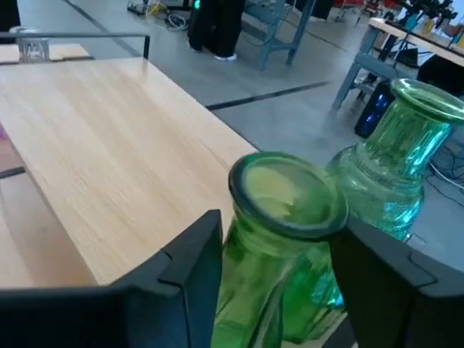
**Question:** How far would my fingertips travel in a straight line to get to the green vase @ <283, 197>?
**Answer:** 1.8 centimetres

